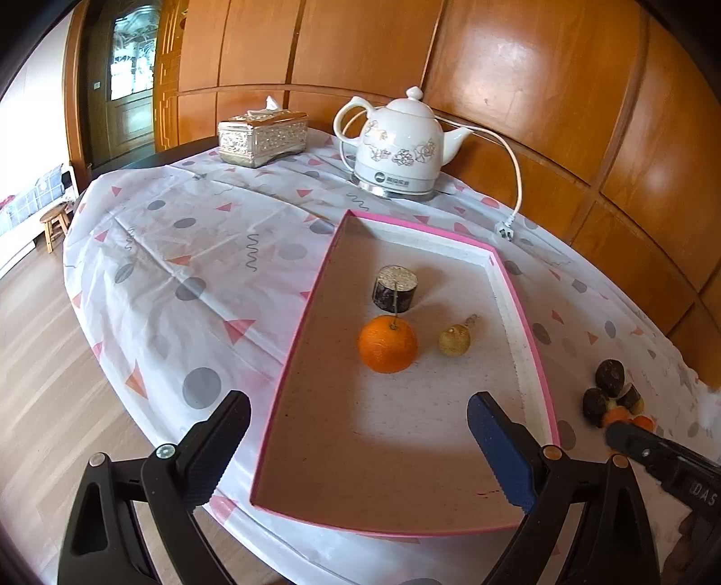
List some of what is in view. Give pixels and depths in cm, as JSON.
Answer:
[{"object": "small yellowish fruit", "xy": [454, 341], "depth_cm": 19.9}, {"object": "silver tissue box", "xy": [264, 137], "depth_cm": 42.6}, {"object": "pink-rimmed tray", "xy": [318, 290], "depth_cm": 21.9}, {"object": "dark cut cylinder", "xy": [395, 288], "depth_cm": 22.1}, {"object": "white kettle", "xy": [397, 144], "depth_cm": 36.2}]

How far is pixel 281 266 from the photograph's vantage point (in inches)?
10.33

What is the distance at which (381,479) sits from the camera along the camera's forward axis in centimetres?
14.2

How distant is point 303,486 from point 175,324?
159mm

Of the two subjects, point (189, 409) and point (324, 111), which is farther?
point (324, 111)

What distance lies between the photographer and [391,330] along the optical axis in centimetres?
17.7

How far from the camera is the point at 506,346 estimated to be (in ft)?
0.764

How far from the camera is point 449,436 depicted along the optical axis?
0.547 feet

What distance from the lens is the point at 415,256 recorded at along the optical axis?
30.6 cm

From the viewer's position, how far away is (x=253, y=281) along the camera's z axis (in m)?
0.239

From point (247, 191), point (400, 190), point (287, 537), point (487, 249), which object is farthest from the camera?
point (400, 190)

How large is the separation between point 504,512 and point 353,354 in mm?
160

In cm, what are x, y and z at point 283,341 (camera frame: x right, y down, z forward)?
(-5.5, 2.1, 20.0)

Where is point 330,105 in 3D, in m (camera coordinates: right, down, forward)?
(-0.067, -0.507, 0.534)

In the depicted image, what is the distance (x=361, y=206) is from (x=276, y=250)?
15.8 centimetres

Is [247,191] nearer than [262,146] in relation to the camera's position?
Yes

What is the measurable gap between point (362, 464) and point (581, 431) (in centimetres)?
21.5

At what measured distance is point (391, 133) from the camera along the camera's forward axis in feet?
1.172
